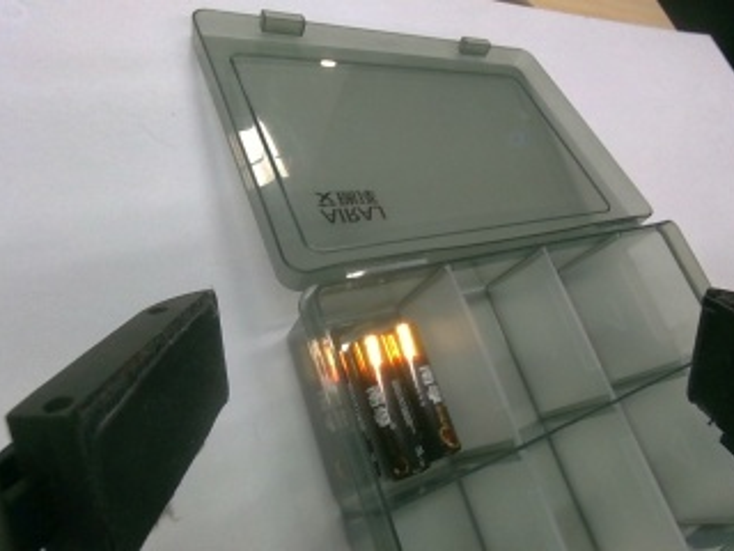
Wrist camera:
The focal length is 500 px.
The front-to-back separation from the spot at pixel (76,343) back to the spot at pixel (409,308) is 3.5 cm.
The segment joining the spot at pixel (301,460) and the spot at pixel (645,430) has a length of 15.5 cm.
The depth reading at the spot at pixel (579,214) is 25.2 cm.
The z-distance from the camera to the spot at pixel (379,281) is 15.9 cm.
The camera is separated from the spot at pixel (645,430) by 21.4 cm.
